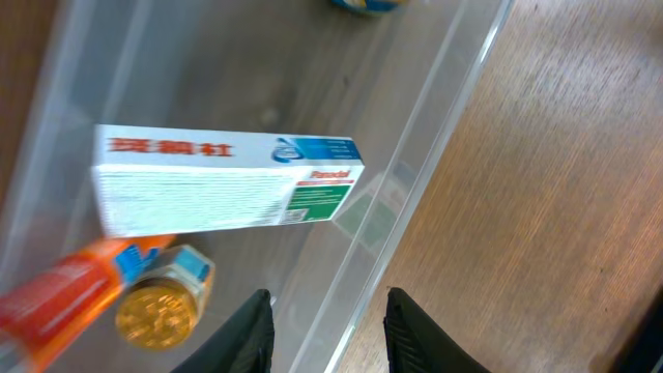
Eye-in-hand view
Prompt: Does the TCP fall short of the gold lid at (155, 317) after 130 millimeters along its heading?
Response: no

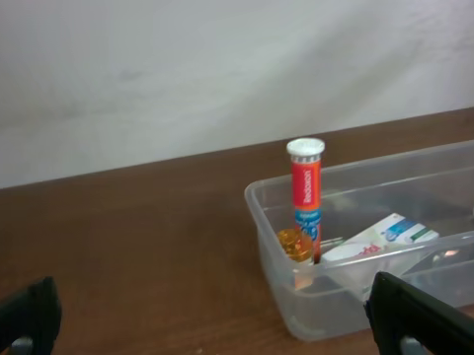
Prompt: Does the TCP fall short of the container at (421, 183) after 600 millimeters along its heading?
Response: no

